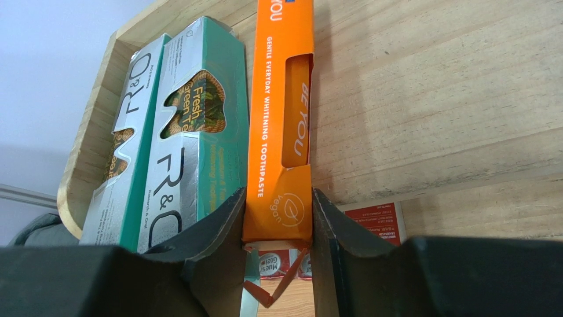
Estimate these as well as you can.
Would the teal box near (205, 132) be to the left of the fingers in this picture?
Options: Yes | No
Yes
Imagine sliding the orange toothpaste near (280, 99) to where the teal box near (205, 132) is: how far left/right, up/down and forward/back does it go, by the camera's axes?
Options: left by 4 centimetres, then down by 1 centimetre, then forward by 5 centimetres | right by 4 centimetres, then down by 1 centimetre, then forward by 5 centimetres
left by 4 centimetres, then down by 1 centimetre, then forward by 5 centimetres
